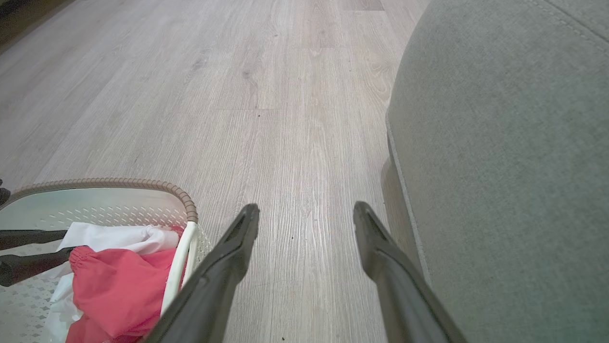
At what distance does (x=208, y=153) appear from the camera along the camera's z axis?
21.22 inches

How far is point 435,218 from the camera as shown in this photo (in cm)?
24.5

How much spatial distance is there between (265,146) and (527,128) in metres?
0.461

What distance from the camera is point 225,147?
548 millimetres

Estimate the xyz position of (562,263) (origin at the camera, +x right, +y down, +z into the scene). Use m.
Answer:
(0.137, 0.049, 0.122)

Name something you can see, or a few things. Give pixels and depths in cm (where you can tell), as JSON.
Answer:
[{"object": "boards", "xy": [265, 70], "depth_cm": 72.8}, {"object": "dark strip", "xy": [20, 13]}]

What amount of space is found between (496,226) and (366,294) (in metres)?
0.248

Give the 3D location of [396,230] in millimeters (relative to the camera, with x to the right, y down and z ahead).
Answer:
(157, 102, 410)

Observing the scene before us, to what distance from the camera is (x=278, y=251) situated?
40.6 cm

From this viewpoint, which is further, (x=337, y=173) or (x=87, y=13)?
(x=87, y=13)

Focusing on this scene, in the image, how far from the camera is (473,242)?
0.189 m

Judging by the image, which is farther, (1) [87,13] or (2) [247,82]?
(1) [87,13]

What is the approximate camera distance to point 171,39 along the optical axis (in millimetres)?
866

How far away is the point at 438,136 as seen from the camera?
9.45 inches

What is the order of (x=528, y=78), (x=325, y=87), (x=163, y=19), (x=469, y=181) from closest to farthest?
1. (x=528, y=78)
2. (x=469, y=181)
3. (x=325, y=87)
4. (x=163, y=19)

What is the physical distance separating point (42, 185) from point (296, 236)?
0.361m

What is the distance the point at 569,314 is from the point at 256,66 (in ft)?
2.614

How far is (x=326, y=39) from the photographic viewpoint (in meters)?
0.835
